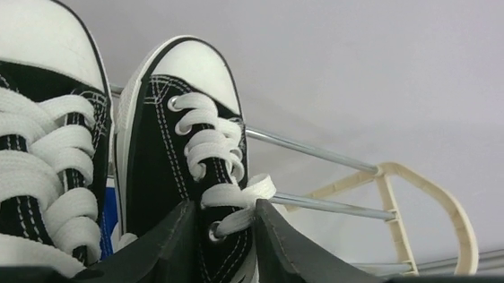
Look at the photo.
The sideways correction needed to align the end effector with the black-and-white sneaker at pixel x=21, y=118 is 7 centimeters to the left.
